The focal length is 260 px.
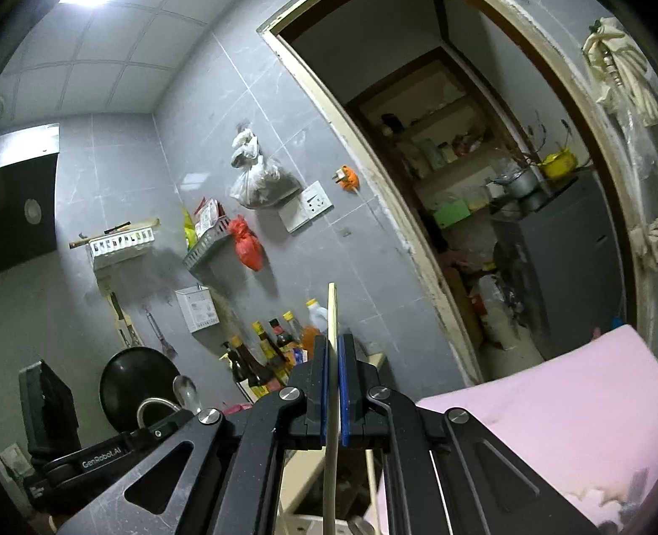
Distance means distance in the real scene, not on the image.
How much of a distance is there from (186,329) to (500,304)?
5.398 feet

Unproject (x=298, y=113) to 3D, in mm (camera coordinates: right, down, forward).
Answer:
(-93, -466, 683)

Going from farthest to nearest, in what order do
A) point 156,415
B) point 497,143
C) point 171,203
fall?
point 497,143 → point 171,203 → point 156,415

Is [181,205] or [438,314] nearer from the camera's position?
[438,314]

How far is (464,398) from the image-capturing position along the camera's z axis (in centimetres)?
37.1

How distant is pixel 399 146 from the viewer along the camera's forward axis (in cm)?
174.8

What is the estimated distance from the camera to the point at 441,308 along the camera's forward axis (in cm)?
66.2

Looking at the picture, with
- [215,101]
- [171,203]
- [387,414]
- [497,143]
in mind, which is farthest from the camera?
[497,143]

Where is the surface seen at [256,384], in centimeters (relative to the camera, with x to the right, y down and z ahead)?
(-22.8, 36.6, 73.0)

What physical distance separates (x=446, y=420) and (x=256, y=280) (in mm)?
902

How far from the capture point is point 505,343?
1.347 meters

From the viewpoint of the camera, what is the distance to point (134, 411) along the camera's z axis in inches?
19.25

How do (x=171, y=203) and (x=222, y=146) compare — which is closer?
(x=222, y=146)

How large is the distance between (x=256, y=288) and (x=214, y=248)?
8.69 inches

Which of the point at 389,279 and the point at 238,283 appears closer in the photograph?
the point at 389,279

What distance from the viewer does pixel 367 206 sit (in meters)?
0.677

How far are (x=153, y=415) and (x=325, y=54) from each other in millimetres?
2516

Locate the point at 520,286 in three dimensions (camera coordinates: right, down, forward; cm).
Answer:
(104.7, 9.4, 113.4)

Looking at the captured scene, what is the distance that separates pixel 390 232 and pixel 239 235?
0.484m

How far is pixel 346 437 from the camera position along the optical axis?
2.57 inches

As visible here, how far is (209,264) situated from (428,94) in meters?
1.891

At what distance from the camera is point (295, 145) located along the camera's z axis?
71.2 cm

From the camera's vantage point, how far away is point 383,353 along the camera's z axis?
761 mm
